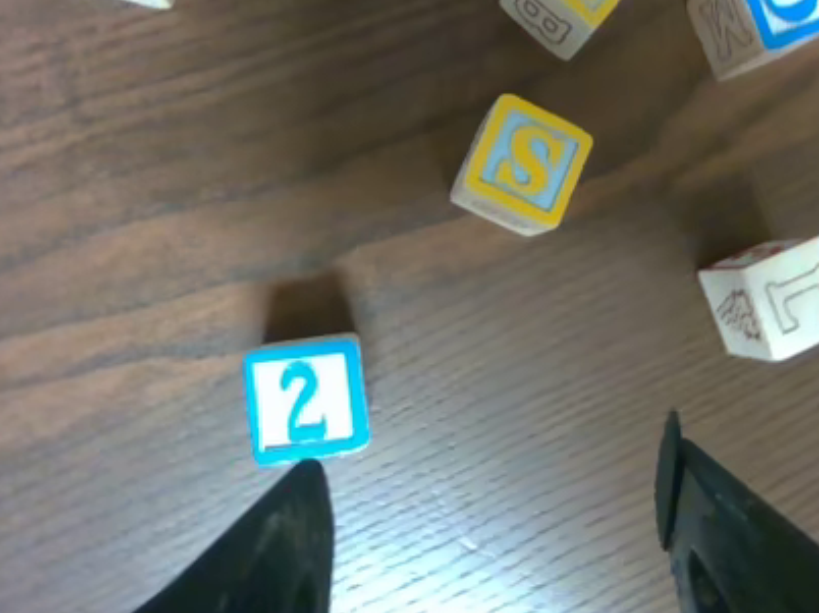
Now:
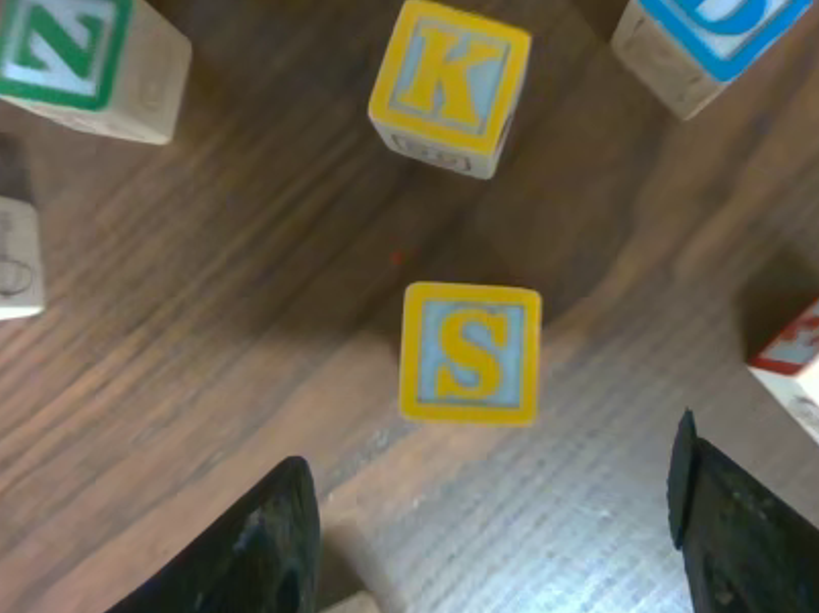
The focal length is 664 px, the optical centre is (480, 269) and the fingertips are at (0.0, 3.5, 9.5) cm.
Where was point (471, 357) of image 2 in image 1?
[529, 163]
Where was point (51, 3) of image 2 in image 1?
out of view
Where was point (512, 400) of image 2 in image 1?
[547, 205]
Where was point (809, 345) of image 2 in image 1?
[754, 257]
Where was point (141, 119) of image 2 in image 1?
out of view
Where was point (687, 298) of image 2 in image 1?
[671, 208]
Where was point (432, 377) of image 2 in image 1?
[496, 166]
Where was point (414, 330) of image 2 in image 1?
[495, 127]
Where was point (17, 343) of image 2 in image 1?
[135, 26]
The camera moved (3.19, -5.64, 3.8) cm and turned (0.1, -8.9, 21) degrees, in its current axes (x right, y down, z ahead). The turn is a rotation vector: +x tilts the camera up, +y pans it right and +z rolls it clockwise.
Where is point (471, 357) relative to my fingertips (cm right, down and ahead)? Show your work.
In image 1: (529, 163)
Lens distortion: small
With the camera's turn undone = (529, 163) rotated by (-0.1, 8.9, -21) degrees = (590, 133)
Disparity in y = 133 - 357 = -224 px
Pixels from centre = 133 - 269 = -136 px
Depth = (focal length · move down - pixels from centre · move ahead) / disparity = (664 · (-5.64) - (-136) · 3.8) / (-224) = (-3744.96 - (-516.8)) / (-224) = -3228.16 / (-224) = 14.4 cm
Right of the camera = (x - centre x) · depth / focal length = (471 - 480) · 14.4 / 664 = -0.2 cm
Down from the camera = (y - centre y) · depth / focal length = (357 - 269) · 14.4 / 664 = 1.9 cm
From the fingertips = (right, down, depth) - fingertips = (-0.2, 1.9, 14.4) - (0.0, 3.5, 9.5) = (-0.2, -1.6, 4.9) cm
Would closing now pinch that exact spot? no
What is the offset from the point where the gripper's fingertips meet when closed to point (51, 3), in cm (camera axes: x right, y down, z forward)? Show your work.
In image 1: out of view, so can't triangulate
Estimated depth ≈ 15.1 cm
Right of the camera ≈ -9.9 cm
Down from the camera ≈ -6.2 cm
From the fingertips = (right, down, depth) - fingertips = (-9.9, -6.2, 15.1) - (0.0, 3.5, 9.5) = (-9.9, -9.7, 5.6) cm
Would closing now pinch that exact spot? no
